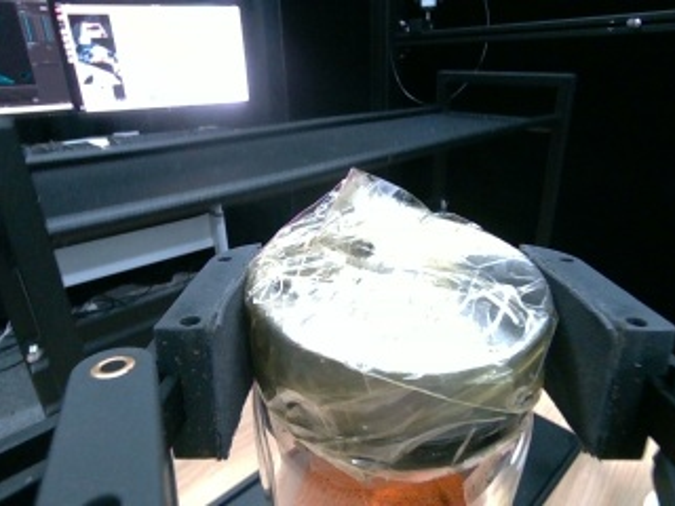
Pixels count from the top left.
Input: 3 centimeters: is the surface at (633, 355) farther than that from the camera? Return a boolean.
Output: true
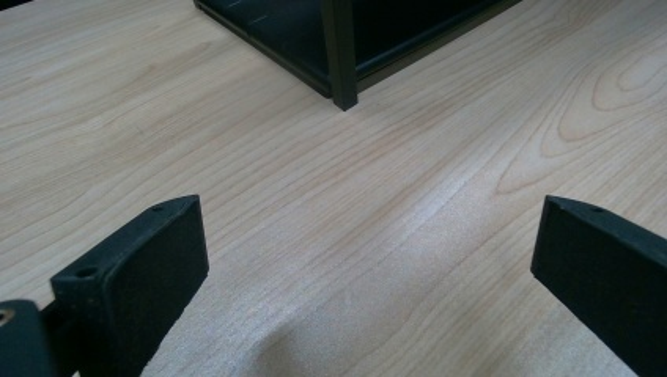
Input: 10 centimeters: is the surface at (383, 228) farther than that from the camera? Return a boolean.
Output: true
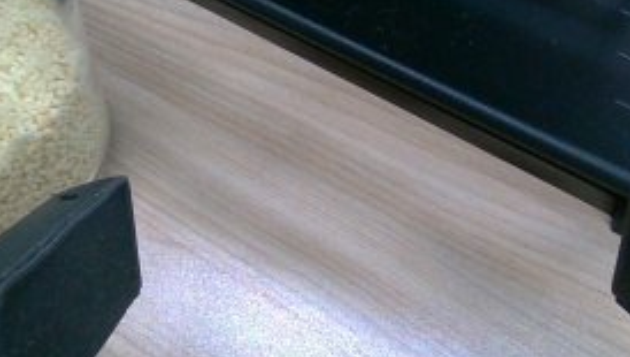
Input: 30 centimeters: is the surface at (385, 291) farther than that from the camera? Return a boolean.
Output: false
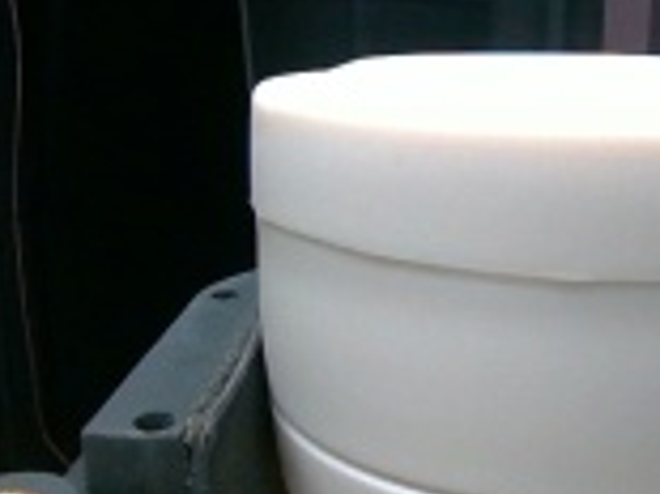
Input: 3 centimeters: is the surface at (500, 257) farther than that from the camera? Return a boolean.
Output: true
